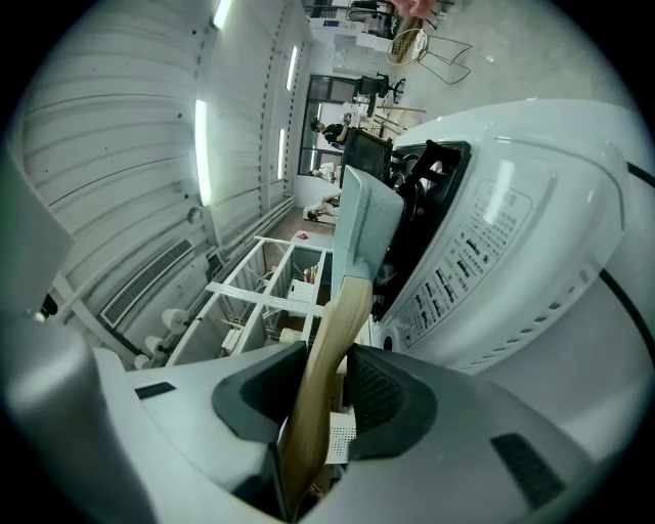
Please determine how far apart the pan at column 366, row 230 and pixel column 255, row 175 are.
Roughly 3.91 meters in a straight line.
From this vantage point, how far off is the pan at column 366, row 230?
The camera is 0.11 meters from the pan at column 366, row 230.
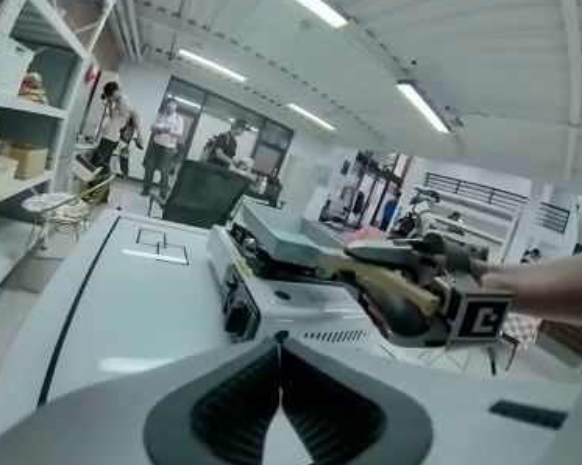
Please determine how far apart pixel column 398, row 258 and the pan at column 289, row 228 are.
Roughly 0.30 meters in a straight line.
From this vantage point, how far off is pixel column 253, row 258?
The camera is 0.39 meters from pixel column 253, row 258.
